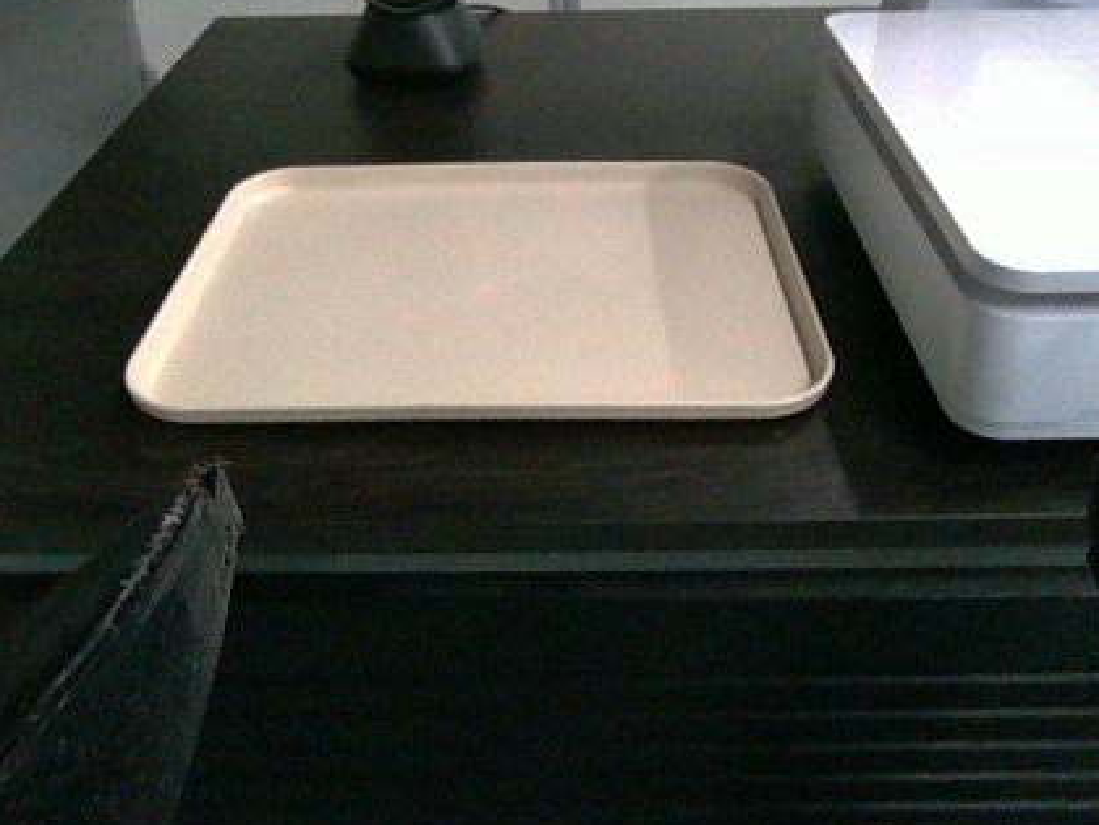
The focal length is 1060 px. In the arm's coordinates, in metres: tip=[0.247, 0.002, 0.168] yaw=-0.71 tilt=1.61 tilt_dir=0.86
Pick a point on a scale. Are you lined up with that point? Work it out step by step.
Scale: at (1095, 305)
Spot straight below the gripper: below the picture
Offset right in the picture ≈ 0.180 m
Offset up in the picture ≈ 0.240 m
Picture right, in the arm's axes = (cos(yaw), sin(yaw)) = (cos(-0.71), sin(-0.71)) = (0.758, -0.652)
Picture up, in the arm's axes = (-sin(yaw), cos(yaw)) = (0.652, 0.758)
Move = offset right * picture right + offset up * picture up = 0.180 * (0.758, -0.652) + 0.240 * (0.652, 0.758) = (0.293, 0.065) m
Target = tip + move = (0.247, 0.002) + (0.293, 0.065) = (0.540, 0.067) m
Distance to move = sqrt(0.293^2 + 0.065^2) = 0.300 m
Lined up (within 0.02 m)? 0.300 >= 0.02, so no
